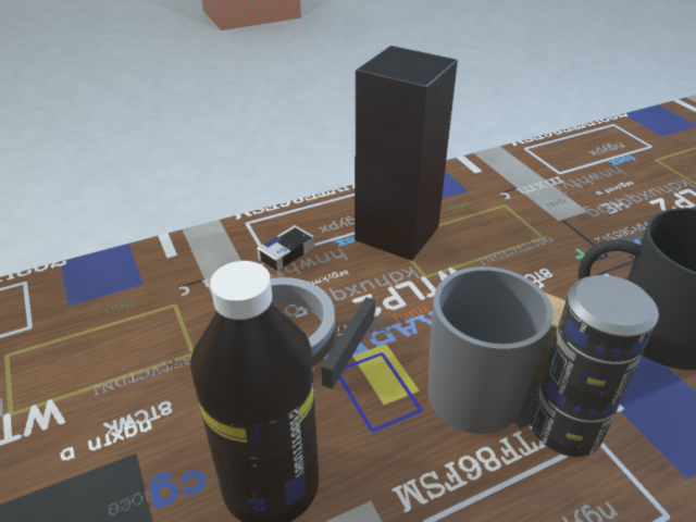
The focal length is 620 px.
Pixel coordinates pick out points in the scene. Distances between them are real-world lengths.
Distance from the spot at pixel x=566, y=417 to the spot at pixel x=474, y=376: 68 mm
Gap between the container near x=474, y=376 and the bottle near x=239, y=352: 97 mm
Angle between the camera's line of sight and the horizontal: 40 degrees
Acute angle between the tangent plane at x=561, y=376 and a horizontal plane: 90 degrees
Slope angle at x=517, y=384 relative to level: 87 degrees
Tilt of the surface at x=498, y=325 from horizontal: 87 degrees
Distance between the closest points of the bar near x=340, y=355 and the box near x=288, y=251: 103 mm
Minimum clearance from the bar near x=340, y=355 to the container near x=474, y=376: 67 mm
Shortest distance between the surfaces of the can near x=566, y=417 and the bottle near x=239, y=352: 161 mm
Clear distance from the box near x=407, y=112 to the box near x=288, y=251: 42 mm
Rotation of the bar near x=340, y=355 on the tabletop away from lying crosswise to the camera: 65 degrees
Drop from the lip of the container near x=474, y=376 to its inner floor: 92 mm
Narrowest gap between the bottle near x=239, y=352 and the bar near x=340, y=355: 56 mm
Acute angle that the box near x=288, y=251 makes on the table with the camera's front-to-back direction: 43 degrees
